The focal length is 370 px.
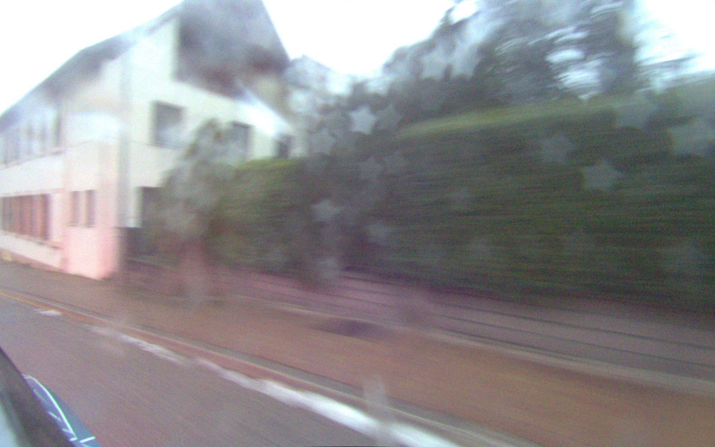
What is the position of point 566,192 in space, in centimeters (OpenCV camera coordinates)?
(193, -26, 334)

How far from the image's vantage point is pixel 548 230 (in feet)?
11.3

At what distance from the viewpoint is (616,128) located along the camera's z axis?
3203mm

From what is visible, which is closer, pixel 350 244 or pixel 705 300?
pixel 705 300

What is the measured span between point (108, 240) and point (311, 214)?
7563 mm

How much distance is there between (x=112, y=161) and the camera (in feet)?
32.6

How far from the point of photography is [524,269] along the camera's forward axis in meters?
3.56

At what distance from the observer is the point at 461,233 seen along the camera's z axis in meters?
3.97

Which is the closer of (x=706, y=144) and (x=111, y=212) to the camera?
(x=706, y=144)

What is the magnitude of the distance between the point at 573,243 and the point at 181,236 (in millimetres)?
5988

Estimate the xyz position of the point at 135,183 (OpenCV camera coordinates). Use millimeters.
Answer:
(-6077, -1045, 10426)

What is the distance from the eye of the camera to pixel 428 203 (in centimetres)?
423

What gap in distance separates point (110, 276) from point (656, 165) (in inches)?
450

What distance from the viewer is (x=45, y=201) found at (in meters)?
13.8

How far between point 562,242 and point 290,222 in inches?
146

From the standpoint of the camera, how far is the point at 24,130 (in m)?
15.3

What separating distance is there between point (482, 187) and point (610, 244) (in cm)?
122

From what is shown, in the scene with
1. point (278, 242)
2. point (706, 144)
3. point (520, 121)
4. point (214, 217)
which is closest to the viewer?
point (706, 144)

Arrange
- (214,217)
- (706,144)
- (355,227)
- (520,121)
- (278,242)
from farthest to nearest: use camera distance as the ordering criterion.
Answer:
(214,217)
(278,242)
(355,227)
(520,121)
(706,144)

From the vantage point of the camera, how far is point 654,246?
2.96 m

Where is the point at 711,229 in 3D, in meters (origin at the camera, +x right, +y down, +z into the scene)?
(2.70, 0.05, 2.79)

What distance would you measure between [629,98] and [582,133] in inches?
22.4

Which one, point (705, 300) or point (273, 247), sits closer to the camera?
point (705, 300)
